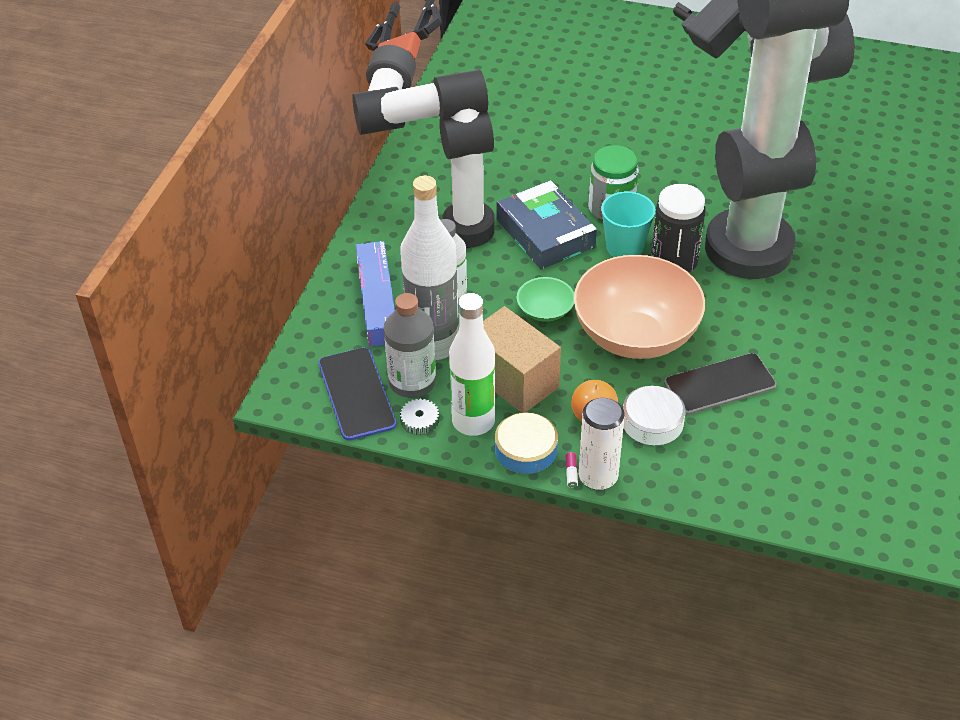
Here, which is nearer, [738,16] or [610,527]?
[738,16]

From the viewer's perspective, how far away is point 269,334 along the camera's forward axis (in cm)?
245.9

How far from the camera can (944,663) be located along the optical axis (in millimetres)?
2346

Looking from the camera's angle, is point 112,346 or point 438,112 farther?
point 438,112

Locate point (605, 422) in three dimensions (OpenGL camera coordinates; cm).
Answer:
(15.8, -7.9, -172.7)

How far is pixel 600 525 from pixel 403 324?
852mm

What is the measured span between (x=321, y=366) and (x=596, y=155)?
54.8 cm

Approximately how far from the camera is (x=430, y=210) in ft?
5.916

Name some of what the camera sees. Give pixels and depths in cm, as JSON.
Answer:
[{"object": "phone", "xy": [721, 383], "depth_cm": 193.5}, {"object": "box", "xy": [375, 289], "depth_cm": 203.1}]

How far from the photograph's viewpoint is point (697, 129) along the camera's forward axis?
2.334 meters

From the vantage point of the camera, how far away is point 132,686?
2335 millimetres

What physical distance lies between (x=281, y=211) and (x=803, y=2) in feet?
3.316

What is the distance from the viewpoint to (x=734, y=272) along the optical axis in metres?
2.083

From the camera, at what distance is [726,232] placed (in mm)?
2098

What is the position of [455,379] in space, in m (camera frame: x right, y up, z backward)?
(-0.032, -0.026, -1.816)

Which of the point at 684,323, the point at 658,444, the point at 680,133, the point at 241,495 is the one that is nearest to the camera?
the point at 658,444

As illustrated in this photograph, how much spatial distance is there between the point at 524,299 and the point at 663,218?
0.237 m

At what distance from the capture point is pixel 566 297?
2046 mm
